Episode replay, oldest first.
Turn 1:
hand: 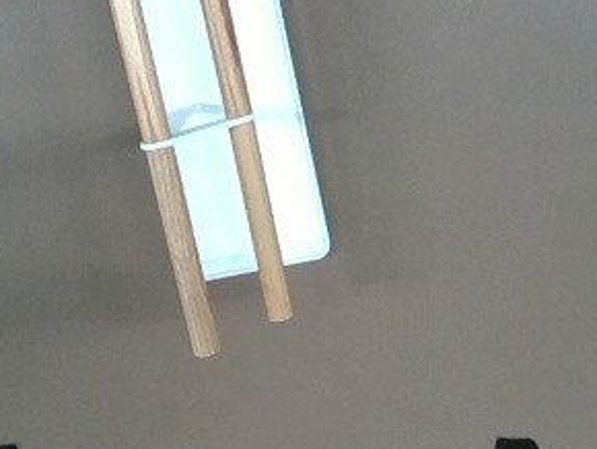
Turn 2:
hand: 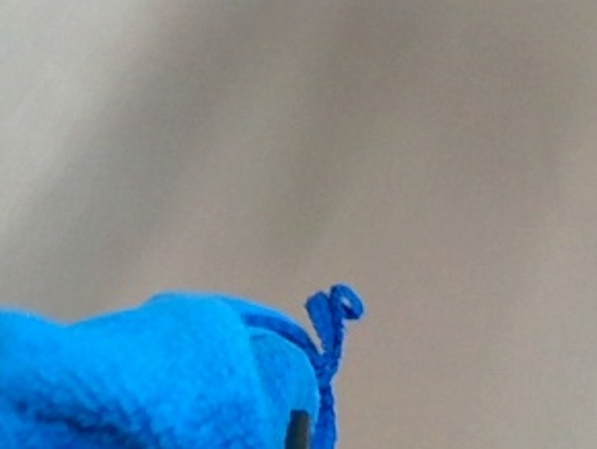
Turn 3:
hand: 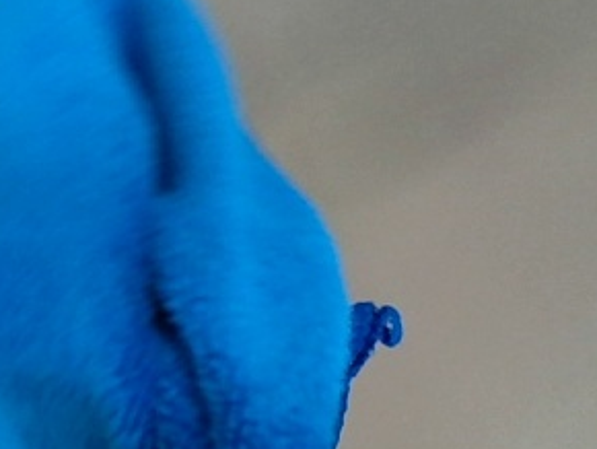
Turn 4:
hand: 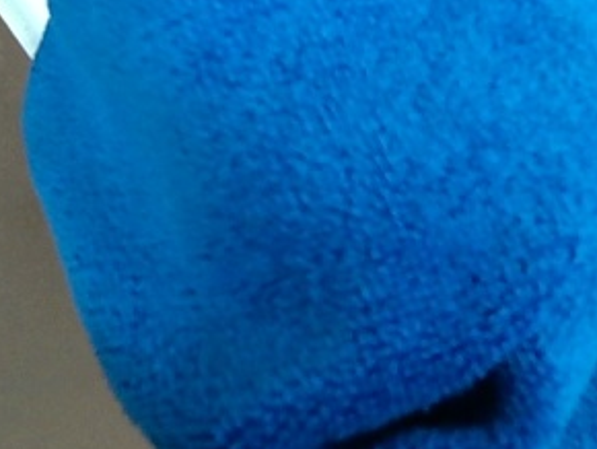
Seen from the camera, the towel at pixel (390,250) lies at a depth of 90 mm.
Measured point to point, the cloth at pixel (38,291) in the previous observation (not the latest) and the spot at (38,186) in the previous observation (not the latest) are 20 mm apart.
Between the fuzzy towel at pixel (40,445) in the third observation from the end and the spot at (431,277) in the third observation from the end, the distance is 312 mm.
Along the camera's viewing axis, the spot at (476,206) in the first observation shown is 548 mm out.
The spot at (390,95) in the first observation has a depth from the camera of 528 mm.
